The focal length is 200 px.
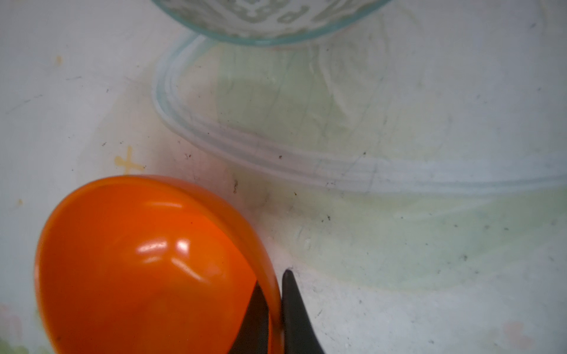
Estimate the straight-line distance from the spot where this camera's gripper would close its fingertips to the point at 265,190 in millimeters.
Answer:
49

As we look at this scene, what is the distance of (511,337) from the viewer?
0.11 metres

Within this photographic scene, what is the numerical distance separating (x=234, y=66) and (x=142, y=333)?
0.15m

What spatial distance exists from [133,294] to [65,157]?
11.2 cm

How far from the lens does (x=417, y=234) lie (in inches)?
4.31

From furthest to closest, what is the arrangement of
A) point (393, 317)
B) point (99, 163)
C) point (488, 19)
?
point (99, 163) → point (393, 317) → point (488, 19)

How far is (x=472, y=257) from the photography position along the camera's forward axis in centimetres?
10.6

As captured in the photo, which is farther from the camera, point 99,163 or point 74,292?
point 99,163

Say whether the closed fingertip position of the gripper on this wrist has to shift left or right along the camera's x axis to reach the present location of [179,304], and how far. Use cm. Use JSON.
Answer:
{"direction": "left", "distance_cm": 5.8}

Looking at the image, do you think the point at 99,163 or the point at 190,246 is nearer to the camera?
the point at 190,246

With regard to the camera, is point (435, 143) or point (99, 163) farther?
point (99, 163)

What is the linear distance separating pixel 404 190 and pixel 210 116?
0.389 feet

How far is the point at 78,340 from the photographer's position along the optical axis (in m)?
0.10

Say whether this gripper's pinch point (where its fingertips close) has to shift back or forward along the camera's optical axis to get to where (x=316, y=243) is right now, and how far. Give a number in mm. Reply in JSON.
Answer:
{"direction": "forward", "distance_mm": 27}

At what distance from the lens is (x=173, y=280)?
0.401 ft

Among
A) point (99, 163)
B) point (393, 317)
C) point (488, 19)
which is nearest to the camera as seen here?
point (488, 19)

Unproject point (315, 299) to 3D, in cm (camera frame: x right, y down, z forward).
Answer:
(2.5, 7.7, 12.6)

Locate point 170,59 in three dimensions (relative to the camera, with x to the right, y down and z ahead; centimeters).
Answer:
(-6.5, -6.4, 12.2)

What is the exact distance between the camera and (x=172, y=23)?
0.389 ft

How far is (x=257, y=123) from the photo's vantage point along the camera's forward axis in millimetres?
118

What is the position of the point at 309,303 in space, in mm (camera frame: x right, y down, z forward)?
(21, 80, 127)

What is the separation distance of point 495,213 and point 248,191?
0.431ft

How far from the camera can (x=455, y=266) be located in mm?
108

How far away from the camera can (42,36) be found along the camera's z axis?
137mm

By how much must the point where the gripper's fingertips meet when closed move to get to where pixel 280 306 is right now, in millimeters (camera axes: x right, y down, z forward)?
(2, -3, -20)

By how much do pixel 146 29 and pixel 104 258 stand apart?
127mm

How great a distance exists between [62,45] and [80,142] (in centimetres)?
6.2
